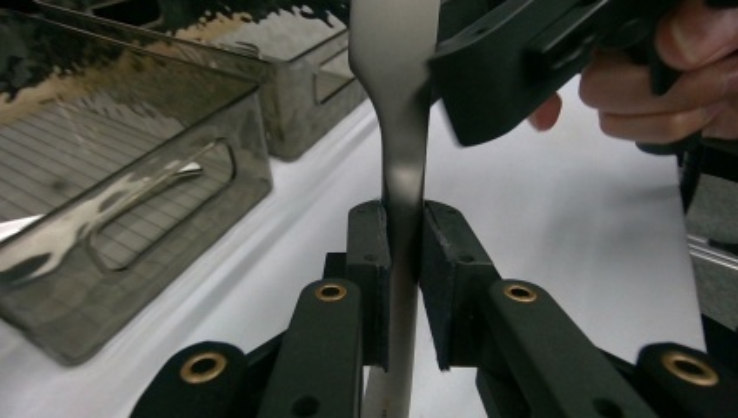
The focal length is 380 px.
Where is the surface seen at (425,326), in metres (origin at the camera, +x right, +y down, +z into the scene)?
(0.029, 0.061, 0.195)

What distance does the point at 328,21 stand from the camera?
371 mm

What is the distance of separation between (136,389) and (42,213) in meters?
0.149

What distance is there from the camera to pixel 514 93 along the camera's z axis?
8.0 centimetres

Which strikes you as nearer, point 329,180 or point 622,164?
point 329,180

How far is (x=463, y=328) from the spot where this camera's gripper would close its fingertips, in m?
0.044

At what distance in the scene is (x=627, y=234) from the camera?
245 millimetres

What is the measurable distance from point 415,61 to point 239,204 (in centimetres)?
17.7

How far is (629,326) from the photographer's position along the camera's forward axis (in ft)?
0.649

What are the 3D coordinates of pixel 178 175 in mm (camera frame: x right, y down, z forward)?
(-132, -24, 260)

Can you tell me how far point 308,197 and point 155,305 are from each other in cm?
11.1

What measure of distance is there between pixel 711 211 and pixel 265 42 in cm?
144.7

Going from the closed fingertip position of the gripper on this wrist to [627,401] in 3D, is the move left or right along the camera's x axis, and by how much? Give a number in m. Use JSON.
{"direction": "right", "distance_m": 0.020}

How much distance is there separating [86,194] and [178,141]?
4.4 cm

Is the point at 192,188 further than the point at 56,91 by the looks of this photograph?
No

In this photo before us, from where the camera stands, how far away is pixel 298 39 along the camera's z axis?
396 mm

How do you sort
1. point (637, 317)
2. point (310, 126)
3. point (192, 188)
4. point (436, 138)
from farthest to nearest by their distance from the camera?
point (436, 138)
point (310, 126)
point (192, 188)
point (637, 317)

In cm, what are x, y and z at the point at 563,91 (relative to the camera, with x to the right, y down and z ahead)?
(19.9, -12.1, 38.5)

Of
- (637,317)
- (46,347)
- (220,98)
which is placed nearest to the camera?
(46,347)

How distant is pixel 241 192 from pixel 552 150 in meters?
0.245

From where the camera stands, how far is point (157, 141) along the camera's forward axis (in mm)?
298

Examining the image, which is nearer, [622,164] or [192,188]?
[192,188]

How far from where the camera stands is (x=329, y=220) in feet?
0.802

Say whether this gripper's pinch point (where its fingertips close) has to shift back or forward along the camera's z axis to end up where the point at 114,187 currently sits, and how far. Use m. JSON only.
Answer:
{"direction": "forward", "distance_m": 0.040}

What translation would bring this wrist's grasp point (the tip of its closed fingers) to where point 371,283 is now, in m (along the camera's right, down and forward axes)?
(-0.009, 0.007, -0.041)

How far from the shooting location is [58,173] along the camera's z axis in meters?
0.267

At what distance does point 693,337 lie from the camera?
195 millimetres
